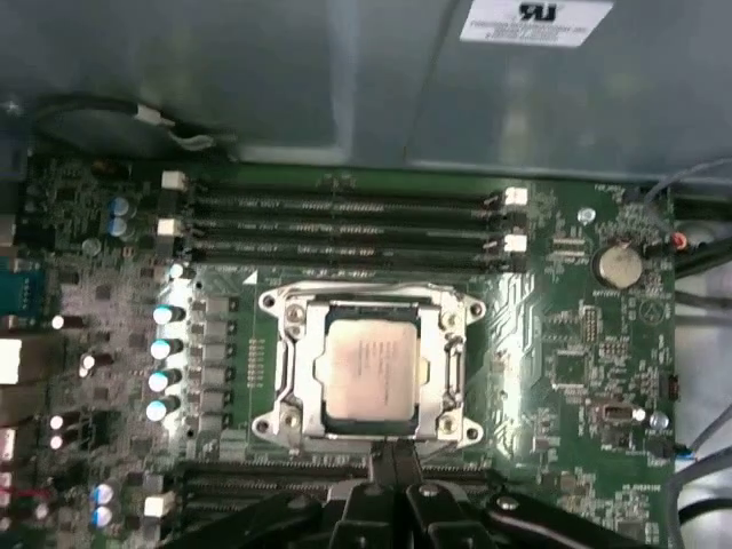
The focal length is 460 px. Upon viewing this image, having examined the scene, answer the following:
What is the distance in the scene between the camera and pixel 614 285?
0.21 m

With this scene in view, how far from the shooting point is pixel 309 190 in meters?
0.21

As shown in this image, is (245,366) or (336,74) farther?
(245,366)

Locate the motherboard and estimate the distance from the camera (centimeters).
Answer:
(561, 342), 20.9 centimeters

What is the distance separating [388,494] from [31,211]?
0.638 ft

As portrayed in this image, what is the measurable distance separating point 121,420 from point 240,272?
0.08 metres

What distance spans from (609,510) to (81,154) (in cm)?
27.5

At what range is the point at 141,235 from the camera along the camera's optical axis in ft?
0.67

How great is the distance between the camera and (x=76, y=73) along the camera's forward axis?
0.14 meters

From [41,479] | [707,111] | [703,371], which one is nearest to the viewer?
[707,111]

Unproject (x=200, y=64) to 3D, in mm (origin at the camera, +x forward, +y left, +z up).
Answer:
(131, 47, 62)

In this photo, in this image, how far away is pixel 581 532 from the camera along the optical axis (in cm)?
9.6

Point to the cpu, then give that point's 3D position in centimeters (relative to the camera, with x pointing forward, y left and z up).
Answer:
[368, 373], at (19.6, -0.2, -4.1)

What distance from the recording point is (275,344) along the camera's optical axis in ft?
0.67

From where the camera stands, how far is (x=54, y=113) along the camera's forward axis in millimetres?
150

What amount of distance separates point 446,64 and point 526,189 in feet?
0.35

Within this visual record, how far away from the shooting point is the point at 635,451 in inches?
8.15

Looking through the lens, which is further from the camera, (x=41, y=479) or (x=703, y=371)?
(x=703, y=371)

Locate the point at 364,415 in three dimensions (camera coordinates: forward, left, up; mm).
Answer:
(195, 0, -59)
